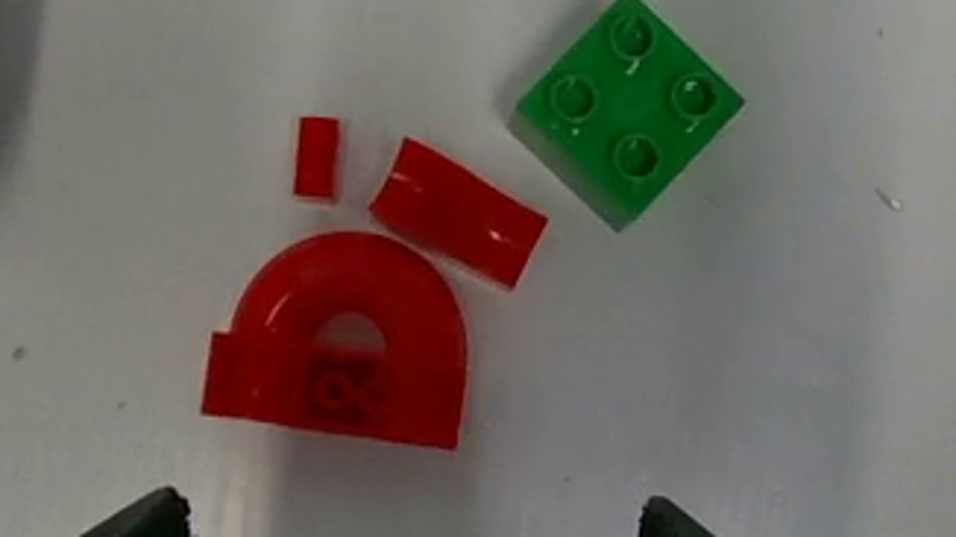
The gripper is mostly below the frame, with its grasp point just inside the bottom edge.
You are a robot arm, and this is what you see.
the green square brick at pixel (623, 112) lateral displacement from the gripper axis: 4 cm to the right
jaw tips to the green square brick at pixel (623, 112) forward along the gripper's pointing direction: 10 cm
